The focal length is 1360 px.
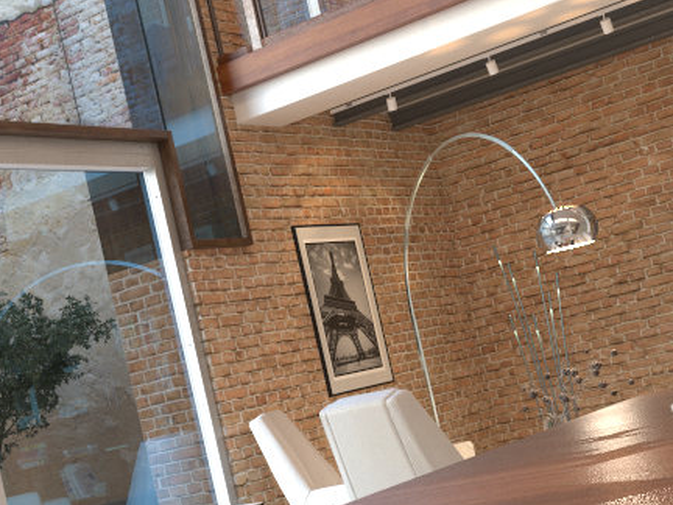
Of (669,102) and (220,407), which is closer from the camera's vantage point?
(220,407)

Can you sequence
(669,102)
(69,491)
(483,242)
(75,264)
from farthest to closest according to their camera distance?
(483,242) → (669,102) → (75,264) → (69,491)

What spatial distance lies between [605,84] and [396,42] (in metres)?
2.90

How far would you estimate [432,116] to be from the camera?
35.2 ft

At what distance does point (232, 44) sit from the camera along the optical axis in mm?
8994

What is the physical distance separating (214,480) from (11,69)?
108 inches

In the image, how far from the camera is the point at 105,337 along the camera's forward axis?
748 centimetres

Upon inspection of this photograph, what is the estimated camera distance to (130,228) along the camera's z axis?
792cm

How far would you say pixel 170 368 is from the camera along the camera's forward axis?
7.92 metres

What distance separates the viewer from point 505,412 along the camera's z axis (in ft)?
36.9

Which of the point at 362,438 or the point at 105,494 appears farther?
the point at 105,494

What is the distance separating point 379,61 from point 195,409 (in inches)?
93.6

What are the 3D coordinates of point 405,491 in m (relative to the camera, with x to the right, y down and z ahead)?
(0.08, 0.27, 1.54)

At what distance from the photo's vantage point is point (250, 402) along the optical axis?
8354mm

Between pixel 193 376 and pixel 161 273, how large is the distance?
644 mm

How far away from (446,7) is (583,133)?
300cm

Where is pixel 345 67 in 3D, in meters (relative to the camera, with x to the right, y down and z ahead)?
(0.04, -1.12, 8.62)

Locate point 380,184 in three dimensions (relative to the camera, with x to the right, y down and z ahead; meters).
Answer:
(0.32, -0.50, 10.55)

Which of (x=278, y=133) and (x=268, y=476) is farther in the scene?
(x=278, y=133)

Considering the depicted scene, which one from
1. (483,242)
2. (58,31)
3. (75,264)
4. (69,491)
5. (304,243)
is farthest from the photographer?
(483,242)

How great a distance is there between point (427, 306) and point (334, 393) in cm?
179

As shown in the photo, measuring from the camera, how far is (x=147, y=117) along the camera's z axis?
8.33m

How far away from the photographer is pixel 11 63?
817 cm
